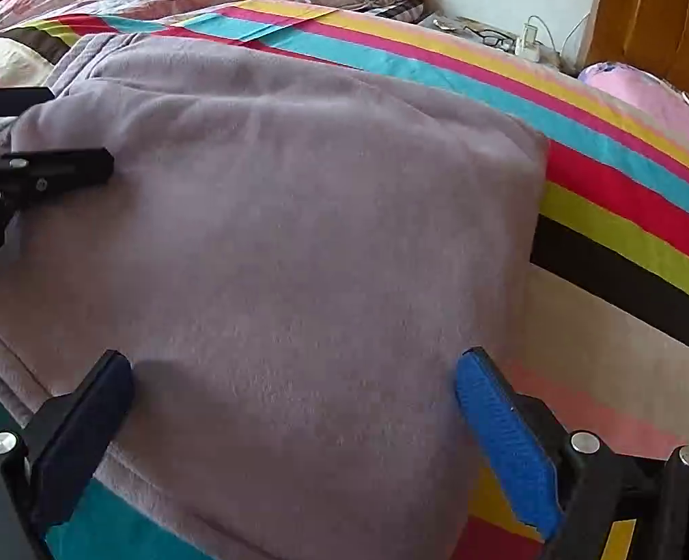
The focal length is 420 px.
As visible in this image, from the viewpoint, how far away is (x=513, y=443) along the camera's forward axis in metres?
0.082

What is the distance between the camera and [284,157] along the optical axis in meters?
0.165

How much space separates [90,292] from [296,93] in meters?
0.142

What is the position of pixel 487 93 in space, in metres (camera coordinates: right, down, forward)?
(0.133, -0.163, 0.338)

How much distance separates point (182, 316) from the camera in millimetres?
117

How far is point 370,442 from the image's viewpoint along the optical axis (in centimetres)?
10.1

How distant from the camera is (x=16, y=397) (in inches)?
3.77

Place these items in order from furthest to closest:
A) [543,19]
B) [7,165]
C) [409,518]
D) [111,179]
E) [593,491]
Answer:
[543,19], [111,179], [7,165], [409,518], [593,491]

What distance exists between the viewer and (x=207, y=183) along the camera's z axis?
6.08 inches

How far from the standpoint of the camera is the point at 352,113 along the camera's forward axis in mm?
185

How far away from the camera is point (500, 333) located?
133mm

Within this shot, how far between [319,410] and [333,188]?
0.281 ft

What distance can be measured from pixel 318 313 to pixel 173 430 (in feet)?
0.176

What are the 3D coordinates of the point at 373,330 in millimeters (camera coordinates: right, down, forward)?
(9, 15, 123)

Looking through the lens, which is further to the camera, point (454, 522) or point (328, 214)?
point (328, 214)

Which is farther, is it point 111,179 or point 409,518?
point 111,179

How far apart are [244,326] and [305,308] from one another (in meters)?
0.019

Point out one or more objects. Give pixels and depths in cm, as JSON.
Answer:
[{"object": "pants", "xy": [293, 214], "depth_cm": 14.8}]
